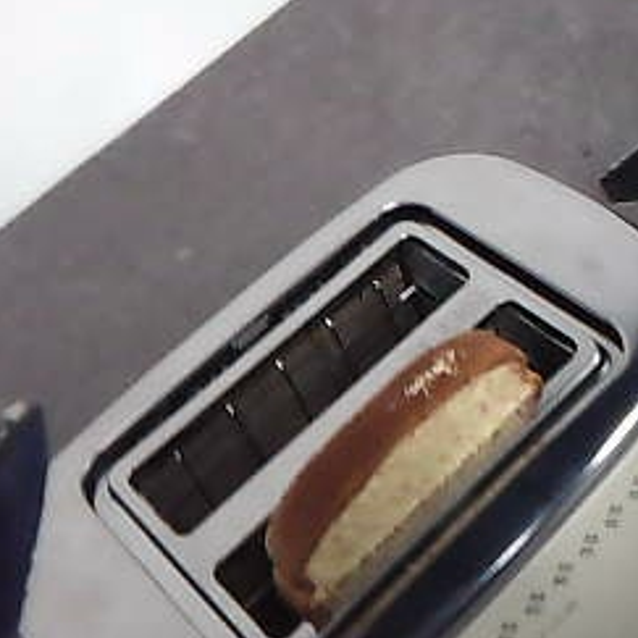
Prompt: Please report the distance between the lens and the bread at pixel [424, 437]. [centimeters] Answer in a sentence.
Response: The distance between the lens and the bread at pixel [424, 437] is 35.8 cm.

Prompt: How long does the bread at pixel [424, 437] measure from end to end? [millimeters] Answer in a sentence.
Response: The object referred to as the bread at pixel [424, 437] is roughly 102 mm long.

